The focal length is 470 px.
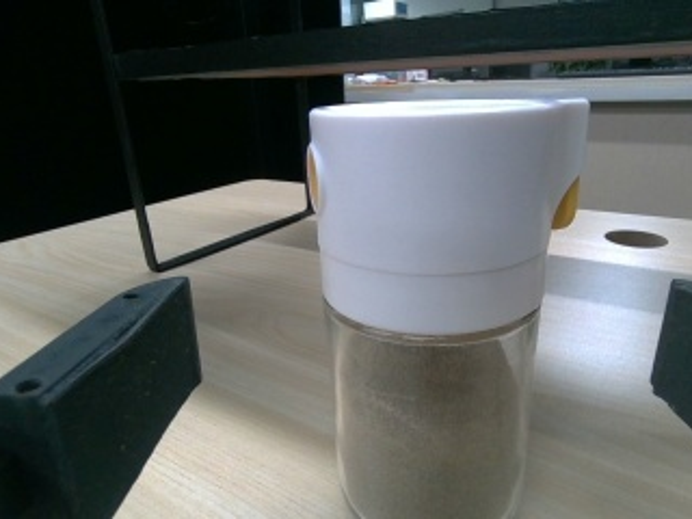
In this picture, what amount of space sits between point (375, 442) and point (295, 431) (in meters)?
0.08

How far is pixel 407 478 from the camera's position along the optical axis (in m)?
0.15

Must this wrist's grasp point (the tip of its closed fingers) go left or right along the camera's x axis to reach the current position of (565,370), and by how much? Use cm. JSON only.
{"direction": "right", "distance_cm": 10.6}

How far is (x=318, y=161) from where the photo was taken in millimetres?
127

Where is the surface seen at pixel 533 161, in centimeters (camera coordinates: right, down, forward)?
(4.5, -2.4, 11.0)

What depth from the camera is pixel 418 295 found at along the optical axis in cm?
12.1

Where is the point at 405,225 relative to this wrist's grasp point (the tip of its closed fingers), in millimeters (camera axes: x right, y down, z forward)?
(-2, -15, 3)

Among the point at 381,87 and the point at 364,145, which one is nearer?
the point at 364,145

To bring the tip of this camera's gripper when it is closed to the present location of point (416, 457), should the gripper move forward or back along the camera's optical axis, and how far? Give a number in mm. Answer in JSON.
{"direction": "forward", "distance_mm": 32}

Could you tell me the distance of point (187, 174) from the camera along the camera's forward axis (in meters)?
1.29

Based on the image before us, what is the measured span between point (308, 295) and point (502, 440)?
9.10 inches

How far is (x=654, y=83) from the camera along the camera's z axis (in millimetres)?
1332

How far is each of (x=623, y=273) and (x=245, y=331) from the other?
0.974 ft

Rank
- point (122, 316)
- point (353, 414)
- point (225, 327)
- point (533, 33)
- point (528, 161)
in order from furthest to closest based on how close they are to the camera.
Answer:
point (225, 327)
point (533, 33)
point (353, 414)
point (528, 161)
point (122, 316)

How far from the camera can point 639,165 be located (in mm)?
1435

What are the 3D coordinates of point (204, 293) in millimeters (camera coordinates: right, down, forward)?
(-110, 26, 378)

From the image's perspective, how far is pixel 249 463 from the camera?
0.21 m

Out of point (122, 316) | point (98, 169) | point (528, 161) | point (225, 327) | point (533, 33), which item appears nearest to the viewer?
point (122, 316)

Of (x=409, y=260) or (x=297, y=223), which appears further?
(x=297, y=223)

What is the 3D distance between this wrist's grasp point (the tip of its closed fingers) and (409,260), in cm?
0.9

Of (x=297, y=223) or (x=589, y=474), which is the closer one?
(x=589, y=474)

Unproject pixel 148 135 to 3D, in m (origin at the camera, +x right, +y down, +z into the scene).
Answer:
(-0.490, -0.310, 1.206)

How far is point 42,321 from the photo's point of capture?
1.137 feet

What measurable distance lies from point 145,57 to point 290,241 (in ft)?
0.67

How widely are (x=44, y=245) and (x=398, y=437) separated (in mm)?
506

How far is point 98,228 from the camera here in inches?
22.52

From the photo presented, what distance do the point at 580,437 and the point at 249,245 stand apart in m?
0.35
